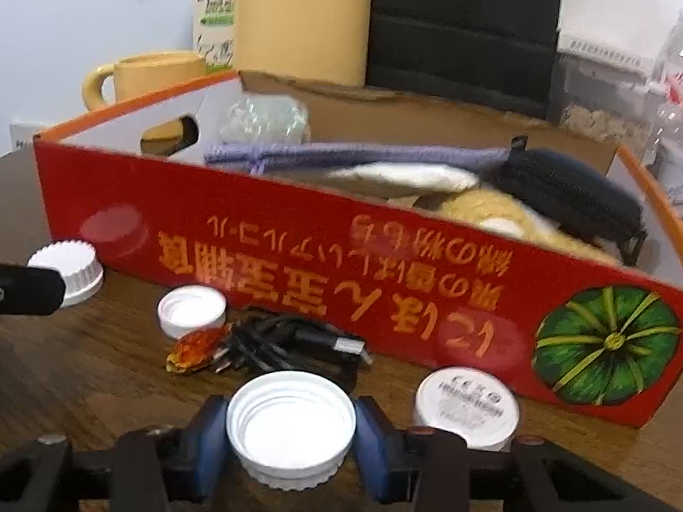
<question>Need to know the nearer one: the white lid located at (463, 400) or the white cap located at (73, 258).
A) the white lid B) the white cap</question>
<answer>A) the white lid</answer>
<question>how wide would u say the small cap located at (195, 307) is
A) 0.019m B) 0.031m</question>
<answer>B) 0.031m</answer>
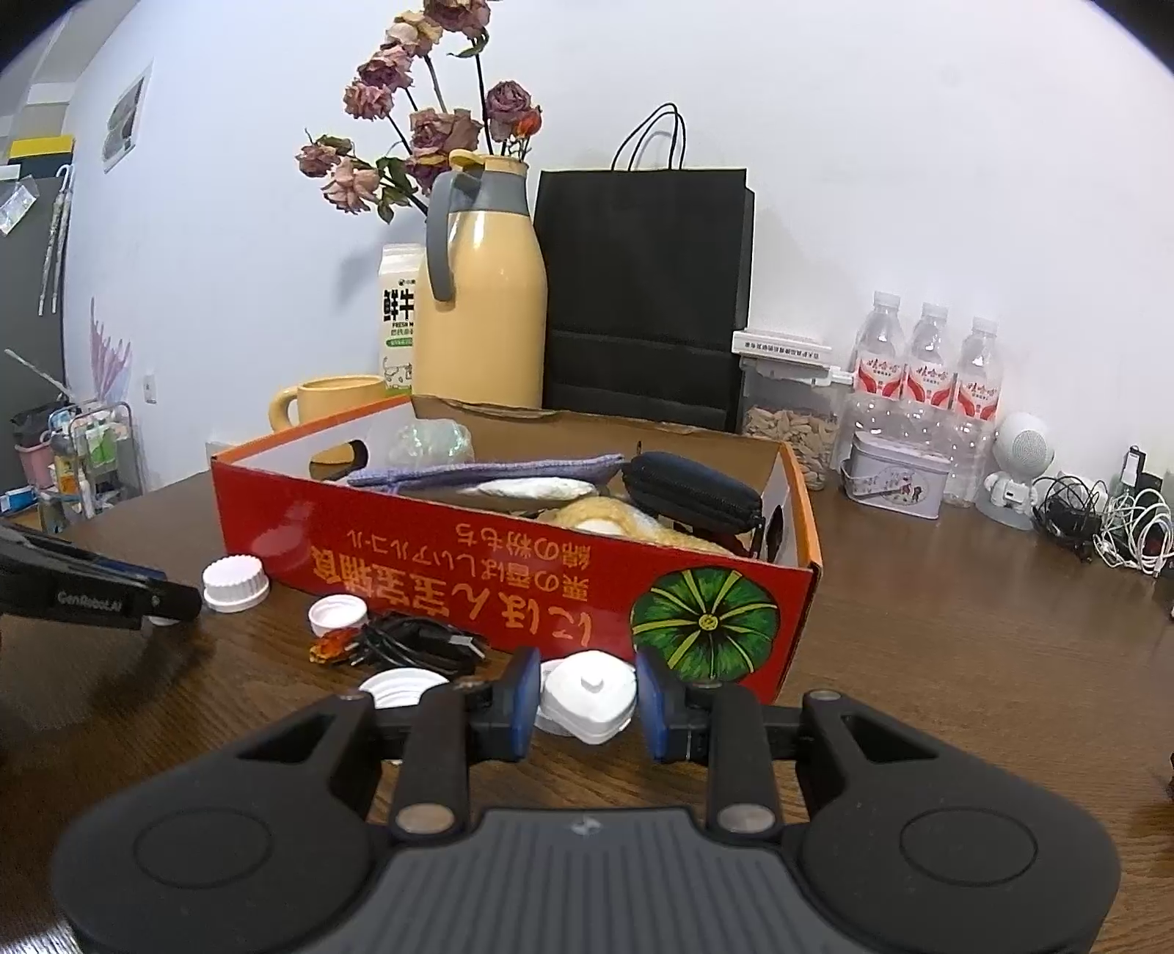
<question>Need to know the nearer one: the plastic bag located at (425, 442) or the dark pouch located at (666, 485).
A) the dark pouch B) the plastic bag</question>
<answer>A) the dark pouch</answer>
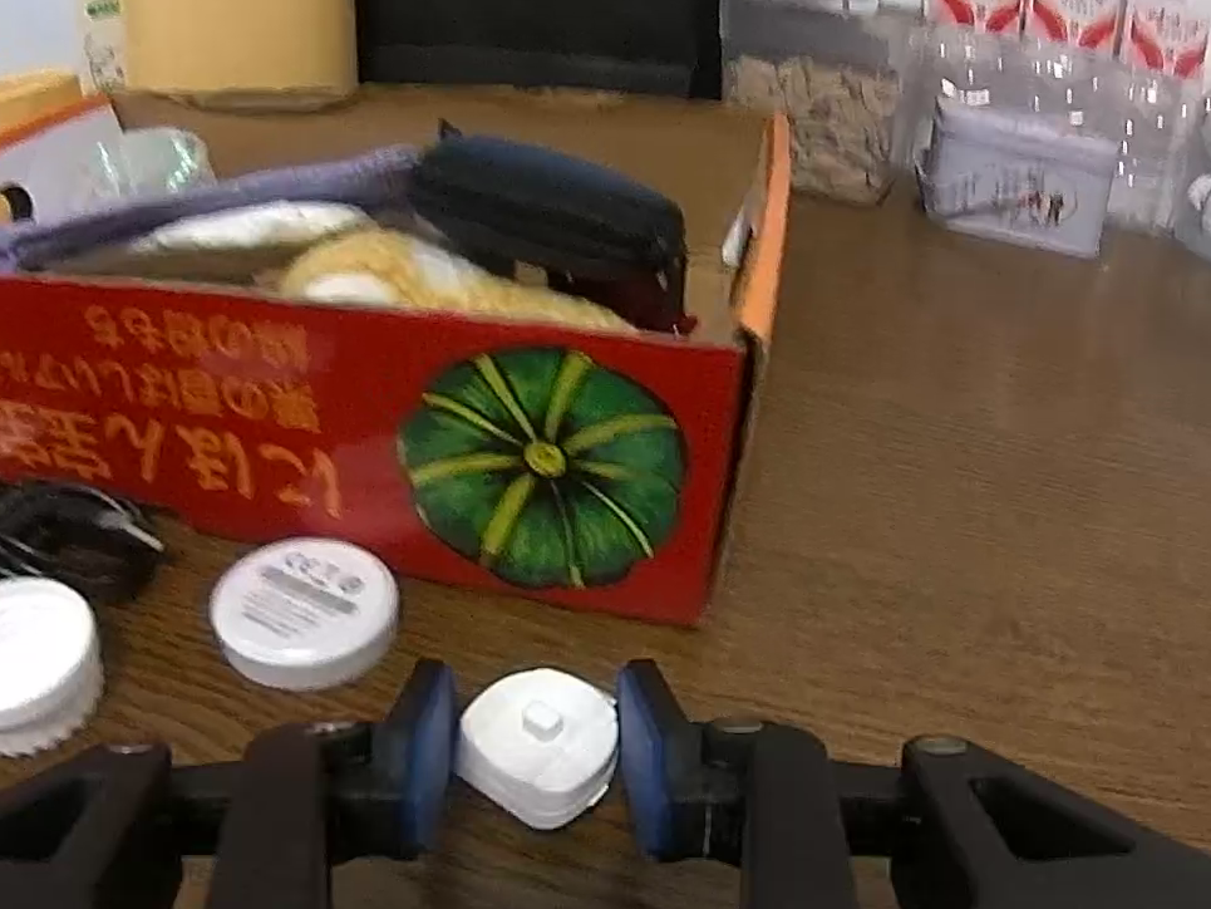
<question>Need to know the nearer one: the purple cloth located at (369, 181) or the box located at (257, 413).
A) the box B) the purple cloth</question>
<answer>A) the box</answer>
